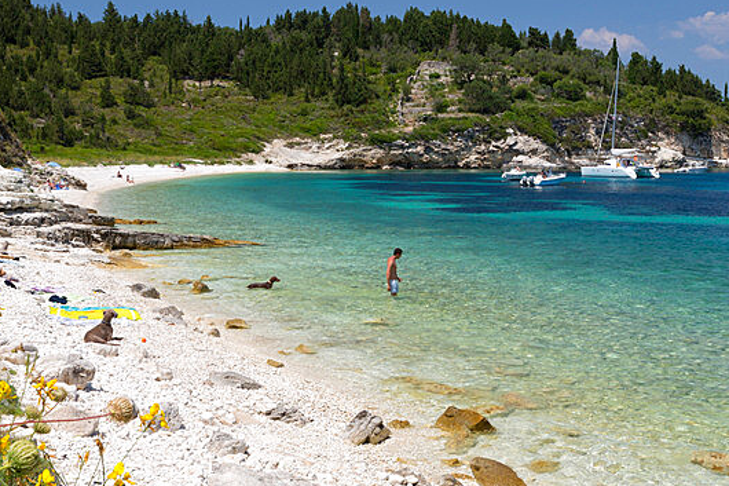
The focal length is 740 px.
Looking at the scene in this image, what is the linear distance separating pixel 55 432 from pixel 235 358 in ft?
22.1

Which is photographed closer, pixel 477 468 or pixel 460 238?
pixel 477 468

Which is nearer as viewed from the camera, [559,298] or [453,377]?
[453,377]

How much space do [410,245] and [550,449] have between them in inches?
966

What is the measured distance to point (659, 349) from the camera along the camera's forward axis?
51.1 ft

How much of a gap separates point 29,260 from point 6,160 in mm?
42456

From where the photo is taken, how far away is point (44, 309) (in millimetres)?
15504

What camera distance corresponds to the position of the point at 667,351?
50.3 ft

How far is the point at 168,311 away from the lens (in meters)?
18.0

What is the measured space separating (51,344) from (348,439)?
5.37 m

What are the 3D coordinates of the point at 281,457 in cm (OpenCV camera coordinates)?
(-98, 257, 867)

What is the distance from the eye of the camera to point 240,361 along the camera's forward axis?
14.0 meters

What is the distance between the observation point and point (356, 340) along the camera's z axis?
1621 cm

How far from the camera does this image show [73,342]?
42.0 ft

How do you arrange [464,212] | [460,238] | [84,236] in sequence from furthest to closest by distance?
[464,212] > [460,238] > [84,236]

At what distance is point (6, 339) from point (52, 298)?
17.4 feet

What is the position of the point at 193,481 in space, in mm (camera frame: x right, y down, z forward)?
(-1644, 2302, 7044)

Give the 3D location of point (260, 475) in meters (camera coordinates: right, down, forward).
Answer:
(-1.01, 2.28, 7.12)

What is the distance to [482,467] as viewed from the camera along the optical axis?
9032mm

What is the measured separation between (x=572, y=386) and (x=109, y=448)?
830cm

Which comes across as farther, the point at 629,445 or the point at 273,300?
the point at 273,300

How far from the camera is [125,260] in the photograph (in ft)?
90.7

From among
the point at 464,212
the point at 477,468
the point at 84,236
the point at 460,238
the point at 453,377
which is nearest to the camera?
the point at 477,468
